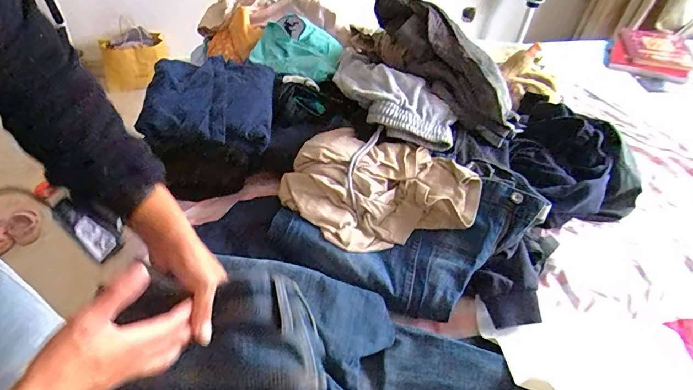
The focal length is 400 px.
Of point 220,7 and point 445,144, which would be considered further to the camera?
point 220,7

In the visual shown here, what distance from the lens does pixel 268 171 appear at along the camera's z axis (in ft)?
2.364

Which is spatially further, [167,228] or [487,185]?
[487,185]

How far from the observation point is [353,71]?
85.9cm

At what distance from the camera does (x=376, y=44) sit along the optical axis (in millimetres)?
927

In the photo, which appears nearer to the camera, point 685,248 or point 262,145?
point 262,145

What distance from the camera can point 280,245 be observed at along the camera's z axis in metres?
0.628

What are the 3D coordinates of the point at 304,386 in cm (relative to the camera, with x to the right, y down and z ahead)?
(-3.9, 17.7, 37.7)

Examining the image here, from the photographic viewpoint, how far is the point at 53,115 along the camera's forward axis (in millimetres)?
329

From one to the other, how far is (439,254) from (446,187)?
0.385 feet

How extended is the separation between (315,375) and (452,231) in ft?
1.179

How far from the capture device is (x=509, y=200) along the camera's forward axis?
26.47 inches

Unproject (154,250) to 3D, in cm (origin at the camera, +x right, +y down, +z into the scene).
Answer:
(-18.7, 5.3, 38.4)

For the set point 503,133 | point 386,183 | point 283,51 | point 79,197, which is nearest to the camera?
point 79,197

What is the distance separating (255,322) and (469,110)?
57.0 centimetres

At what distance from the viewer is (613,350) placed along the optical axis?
2.033 feet

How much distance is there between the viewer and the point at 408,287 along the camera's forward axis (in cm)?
61.2

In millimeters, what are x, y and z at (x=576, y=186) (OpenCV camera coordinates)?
(413, -16, 750)

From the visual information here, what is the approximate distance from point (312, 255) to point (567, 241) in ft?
1.560

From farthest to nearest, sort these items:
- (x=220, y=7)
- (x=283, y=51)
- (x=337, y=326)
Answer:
1. (x=220, y=7)
2. (x=283, y=51)
3. (x=337, y=326)

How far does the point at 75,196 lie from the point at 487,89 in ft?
2.172

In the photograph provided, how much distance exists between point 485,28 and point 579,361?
2.043 meters

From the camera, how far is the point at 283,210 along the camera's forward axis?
0.656 metres
